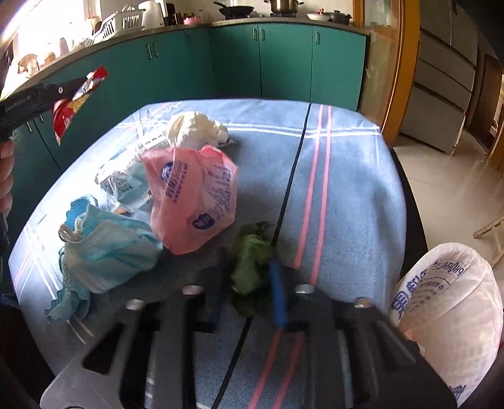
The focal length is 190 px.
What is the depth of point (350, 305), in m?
0.068
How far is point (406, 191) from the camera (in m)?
0.808
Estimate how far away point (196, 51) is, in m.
1.106
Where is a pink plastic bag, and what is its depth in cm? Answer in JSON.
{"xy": [193, 185], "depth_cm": 11.7}
